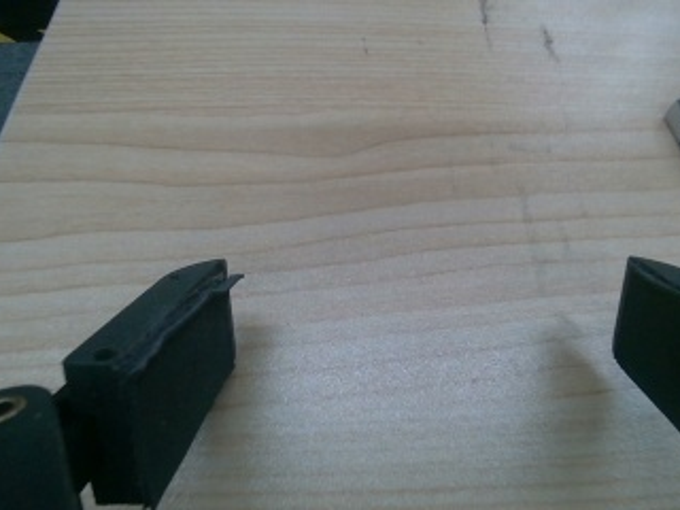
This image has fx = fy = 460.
Operator: How much greater is the camera distance to pixel (566, 149) than to pixel (562, 324)? Measure in millimeters. Roughly is fine. Answer in JSON.
Robot: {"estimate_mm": 25}
Operator: How far apart, point to point, are pixel (45, 60) and pixel (166, 313)? Measure in millimeters. Roughly is fine. Answer in JSON.
Robot: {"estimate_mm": 132}
Operator: How far are pixel (566, 149) and pixel (557, 385) from each other? Measure in millimeters. Roughly is fine. Answer in JSON.
Robot: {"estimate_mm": 71}
Operator: Along the viewing direction, how far away is pixel (532, 266)? Measure in millimeters. Roughly is fine. Answer in JSON.
Robot: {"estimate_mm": 115}
Operator: How far is it from pixel (532, 266) over to pixel (562, 324)? Measure in millimeters. Roughly is fine. Answer in JSON.
Robot: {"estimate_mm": 16}
Operator: For pixel (557, 385) and pixel (45, 60), which is farther from the camera? Answer in JSON.
Robot: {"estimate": "pixel (45, 60)"}
Operator: How far from the camera would you say pixel (166, 313) is? Measure in millimeters. Roughly is fine. Answer in JSON.
Robot: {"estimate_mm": 73}
